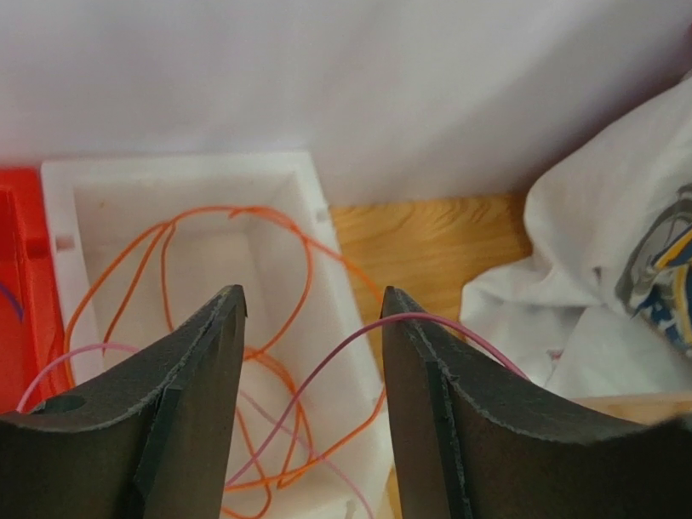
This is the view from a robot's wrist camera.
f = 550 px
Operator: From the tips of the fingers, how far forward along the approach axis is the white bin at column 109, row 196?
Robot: around 8 centimeters
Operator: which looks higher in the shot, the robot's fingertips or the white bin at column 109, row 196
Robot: the white bin at column 109, row 196
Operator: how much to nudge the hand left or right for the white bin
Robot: 9 centimeters to the left
